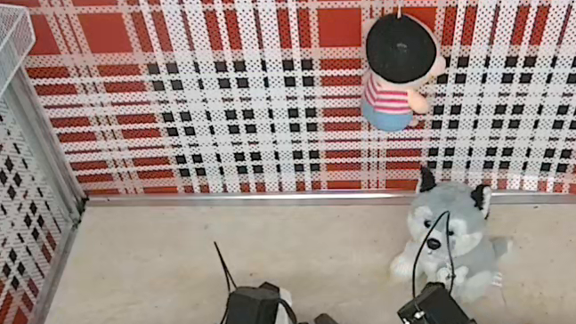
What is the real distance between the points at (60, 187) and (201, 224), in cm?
27.0
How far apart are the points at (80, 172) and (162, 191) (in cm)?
15.2
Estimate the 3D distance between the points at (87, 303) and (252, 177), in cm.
38.5
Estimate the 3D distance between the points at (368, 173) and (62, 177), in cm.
56.6
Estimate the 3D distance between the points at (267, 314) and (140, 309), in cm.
38.8
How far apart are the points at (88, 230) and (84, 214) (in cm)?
3.7
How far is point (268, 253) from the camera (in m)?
1.17
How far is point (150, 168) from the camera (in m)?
1.24
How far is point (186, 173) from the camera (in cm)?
125.9
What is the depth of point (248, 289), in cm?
81.5
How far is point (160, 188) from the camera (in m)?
1.28
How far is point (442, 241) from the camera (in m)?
0.96
